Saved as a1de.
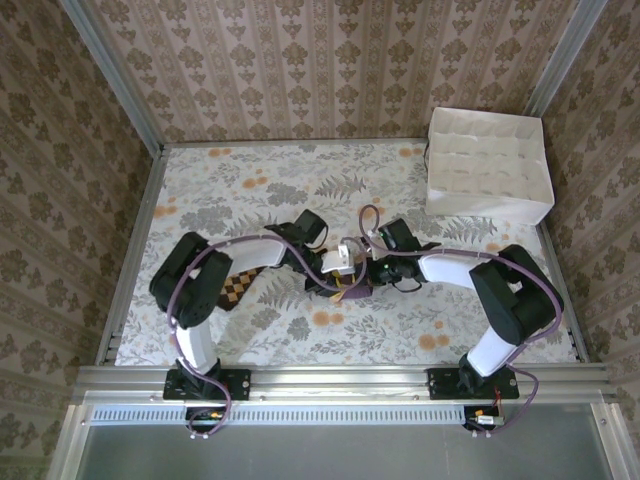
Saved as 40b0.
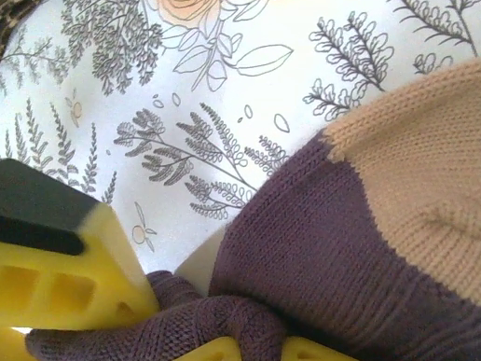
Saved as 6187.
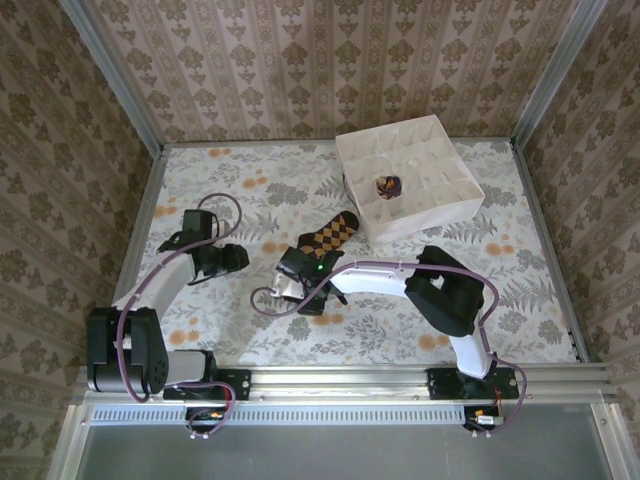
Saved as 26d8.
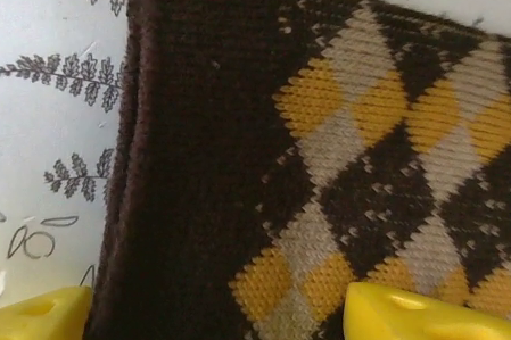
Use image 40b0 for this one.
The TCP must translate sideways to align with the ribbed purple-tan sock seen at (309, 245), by 11mm right.
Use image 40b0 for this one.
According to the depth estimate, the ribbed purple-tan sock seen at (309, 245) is 82mm from the camera.
